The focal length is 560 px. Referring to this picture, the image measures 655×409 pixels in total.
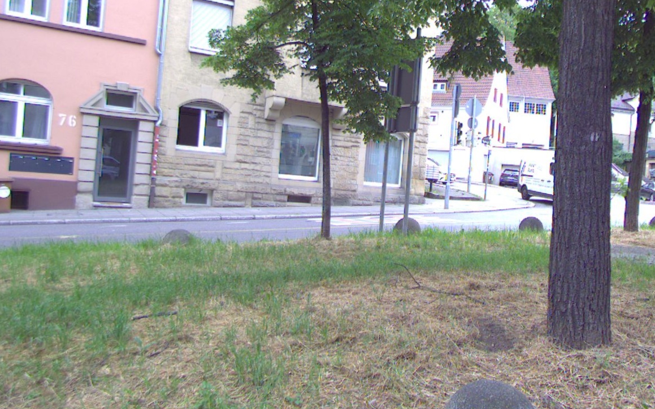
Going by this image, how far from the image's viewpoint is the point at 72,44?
15973 mm

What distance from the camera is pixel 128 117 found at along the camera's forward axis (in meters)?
17.0

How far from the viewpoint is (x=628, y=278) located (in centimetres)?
598

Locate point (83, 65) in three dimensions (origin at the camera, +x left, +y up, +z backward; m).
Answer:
(6.88, 3.79, -16.15)

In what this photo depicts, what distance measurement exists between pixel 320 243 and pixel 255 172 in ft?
36.2

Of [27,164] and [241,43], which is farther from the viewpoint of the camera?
[27,164]

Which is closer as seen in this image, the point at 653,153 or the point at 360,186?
the point at 360,186

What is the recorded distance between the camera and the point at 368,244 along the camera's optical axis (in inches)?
311

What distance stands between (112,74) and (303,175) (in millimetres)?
6782

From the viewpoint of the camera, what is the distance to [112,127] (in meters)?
16.9

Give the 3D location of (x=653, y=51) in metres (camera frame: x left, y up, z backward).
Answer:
(-6.46, 2.91, -10.48)

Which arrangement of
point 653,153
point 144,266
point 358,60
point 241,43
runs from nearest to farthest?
point 144,266
point 358,60
point 241,43
point 653,153

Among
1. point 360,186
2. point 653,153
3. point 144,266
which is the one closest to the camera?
point 144,266

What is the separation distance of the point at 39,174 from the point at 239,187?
562 centimetres

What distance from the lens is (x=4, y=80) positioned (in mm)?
15882

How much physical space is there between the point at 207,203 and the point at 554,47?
15.0 metres

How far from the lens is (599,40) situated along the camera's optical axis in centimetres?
389

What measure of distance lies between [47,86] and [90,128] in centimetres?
151

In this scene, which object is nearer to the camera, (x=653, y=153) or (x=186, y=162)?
(x=186, y=162)

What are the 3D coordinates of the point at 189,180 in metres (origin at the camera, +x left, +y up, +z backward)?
(4.25, 0.72, -17.55)

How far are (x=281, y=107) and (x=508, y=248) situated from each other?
12817 mm

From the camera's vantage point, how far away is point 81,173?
16.3 meters

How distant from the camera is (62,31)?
15.9 meters
